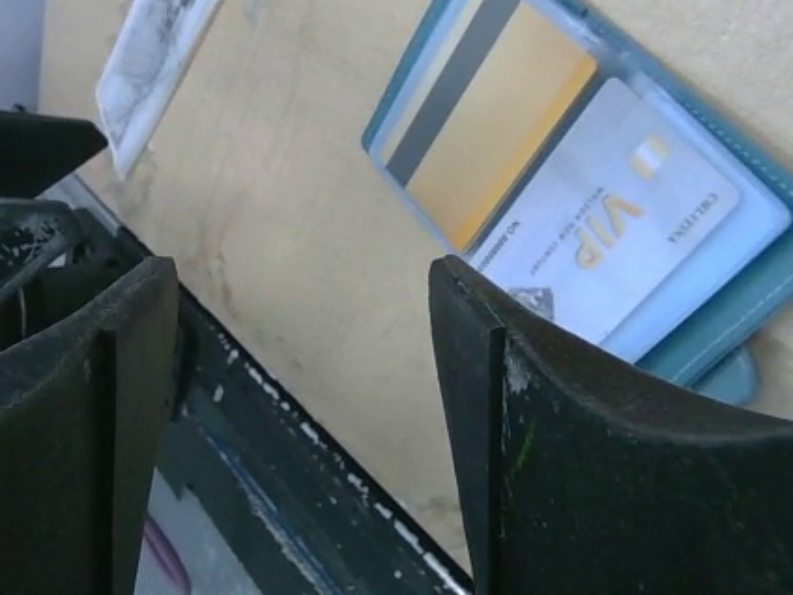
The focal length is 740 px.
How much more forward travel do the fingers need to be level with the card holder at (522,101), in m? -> 0.093 metres
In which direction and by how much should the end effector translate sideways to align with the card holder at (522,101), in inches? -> right 2.8 inches
